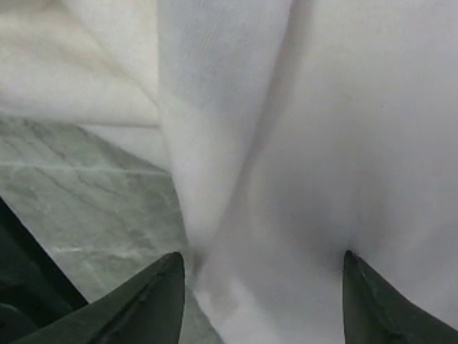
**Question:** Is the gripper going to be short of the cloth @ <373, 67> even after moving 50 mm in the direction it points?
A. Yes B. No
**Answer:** B

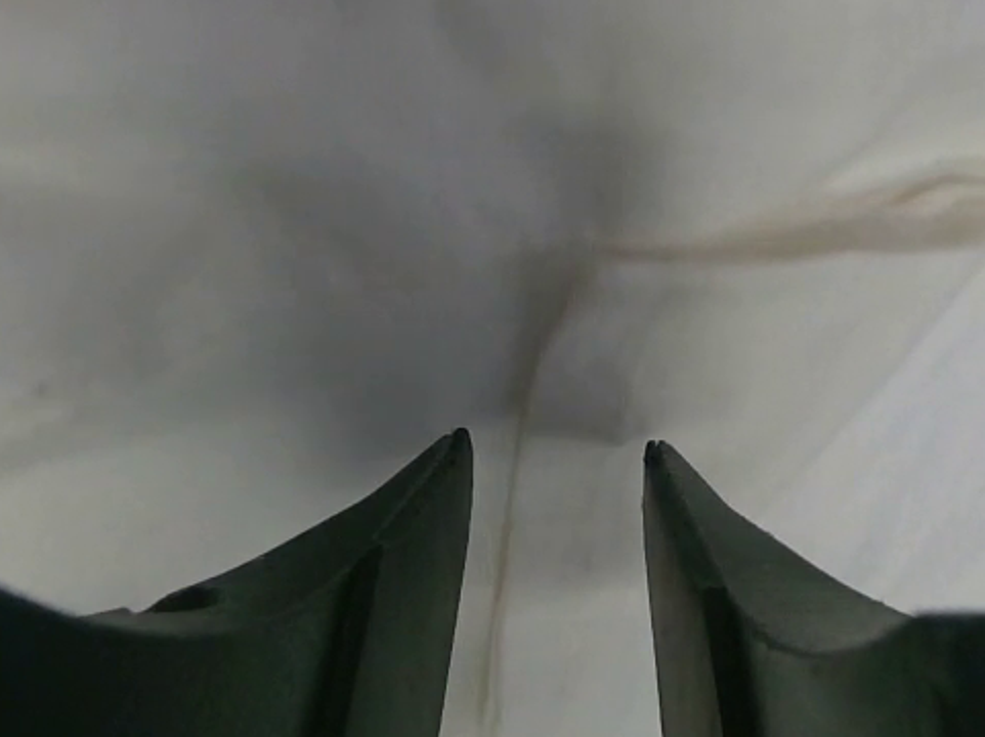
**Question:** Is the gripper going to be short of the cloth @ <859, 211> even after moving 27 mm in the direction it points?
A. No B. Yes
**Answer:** B

